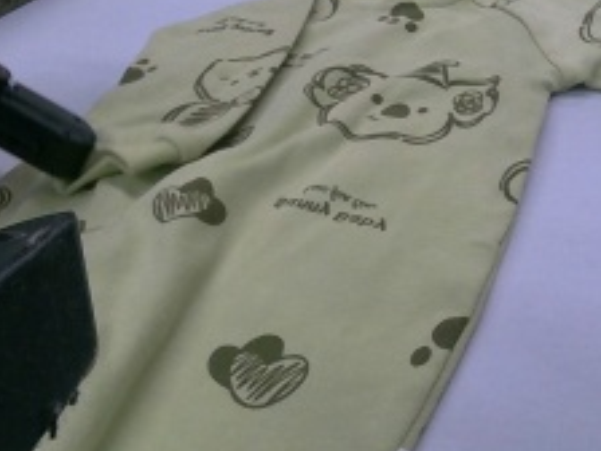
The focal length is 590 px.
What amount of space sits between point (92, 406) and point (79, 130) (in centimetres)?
13.2

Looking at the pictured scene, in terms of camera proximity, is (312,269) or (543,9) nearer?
(312,269)

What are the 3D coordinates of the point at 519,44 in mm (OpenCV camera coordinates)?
(109, -90, 286)

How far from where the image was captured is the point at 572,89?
26.1 cm

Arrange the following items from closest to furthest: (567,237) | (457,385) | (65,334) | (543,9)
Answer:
1. (65,334)
2. (457,385)
3. (567,237)
4. (543,9)

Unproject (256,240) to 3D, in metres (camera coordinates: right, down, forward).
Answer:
(-0.016, 0.006, 0.222)

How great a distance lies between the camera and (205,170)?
239mm

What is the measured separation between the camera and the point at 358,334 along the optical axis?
18.0 cm

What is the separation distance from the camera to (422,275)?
0.631 ft

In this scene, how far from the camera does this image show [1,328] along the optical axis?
6.8cm

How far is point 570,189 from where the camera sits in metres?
0.212

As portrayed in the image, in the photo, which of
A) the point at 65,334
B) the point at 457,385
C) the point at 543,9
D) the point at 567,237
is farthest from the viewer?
the point at 543,9

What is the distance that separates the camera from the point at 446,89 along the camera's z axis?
0.276 m

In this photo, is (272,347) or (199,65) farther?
(199,65)

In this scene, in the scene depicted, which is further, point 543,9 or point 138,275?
point 543,9

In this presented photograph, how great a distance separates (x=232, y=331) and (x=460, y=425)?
7.8 cm

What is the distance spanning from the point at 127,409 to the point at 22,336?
11.4cm

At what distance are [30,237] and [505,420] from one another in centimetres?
12.6

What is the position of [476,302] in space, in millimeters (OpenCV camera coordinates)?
(55, 24, 179)

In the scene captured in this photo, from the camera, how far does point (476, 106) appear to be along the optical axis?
0.260 m

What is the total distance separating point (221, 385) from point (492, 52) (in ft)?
0.695

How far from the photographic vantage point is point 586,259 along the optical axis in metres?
0.186

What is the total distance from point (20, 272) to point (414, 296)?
135 millimetres
